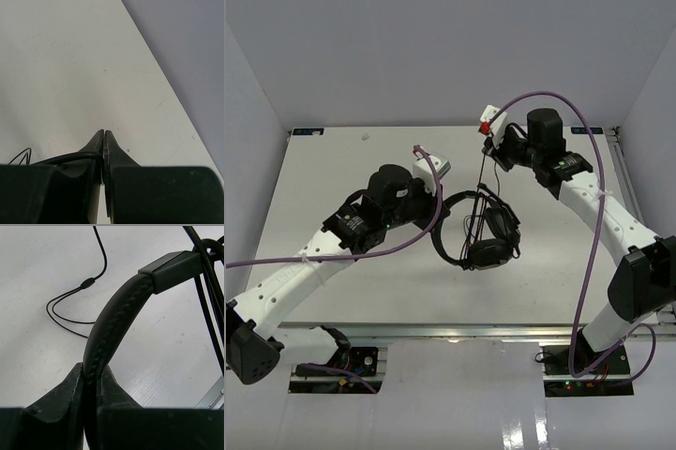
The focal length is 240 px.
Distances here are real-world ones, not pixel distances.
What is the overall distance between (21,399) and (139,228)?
0.393 meters

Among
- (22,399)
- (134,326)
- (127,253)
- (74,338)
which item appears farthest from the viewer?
(127,253)

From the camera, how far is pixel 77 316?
0.413 m

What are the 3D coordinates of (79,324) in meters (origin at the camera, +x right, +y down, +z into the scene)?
(-0.057, -0.023, 0.410)

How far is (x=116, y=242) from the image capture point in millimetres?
462

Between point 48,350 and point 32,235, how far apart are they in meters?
0.215

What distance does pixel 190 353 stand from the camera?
0.444 meters

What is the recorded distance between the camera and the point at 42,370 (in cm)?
38.0

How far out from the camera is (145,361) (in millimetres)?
422

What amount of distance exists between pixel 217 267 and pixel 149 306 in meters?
0.182

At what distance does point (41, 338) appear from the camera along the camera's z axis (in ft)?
1.282

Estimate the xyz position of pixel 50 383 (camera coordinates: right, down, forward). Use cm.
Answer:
(-10.0, 7.3, 37.9)

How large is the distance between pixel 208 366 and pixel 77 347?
248mm

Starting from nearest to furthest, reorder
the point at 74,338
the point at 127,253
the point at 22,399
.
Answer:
the point at 22,399 → the point at 74,338 → the point at 127,253

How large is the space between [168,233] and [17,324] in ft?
1.152

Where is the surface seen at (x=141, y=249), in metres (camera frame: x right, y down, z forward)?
(0.059, -0.175, 0.471)

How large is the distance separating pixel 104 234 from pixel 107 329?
0.401m

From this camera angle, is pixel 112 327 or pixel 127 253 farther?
pixel 127 253

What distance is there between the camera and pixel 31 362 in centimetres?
37.9

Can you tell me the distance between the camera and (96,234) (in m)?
0.455

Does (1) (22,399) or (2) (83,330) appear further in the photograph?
(2) (83,330)

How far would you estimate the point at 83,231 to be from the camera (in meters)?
0.451

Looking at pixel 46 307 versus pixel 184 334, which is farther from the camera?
pixel 184 334
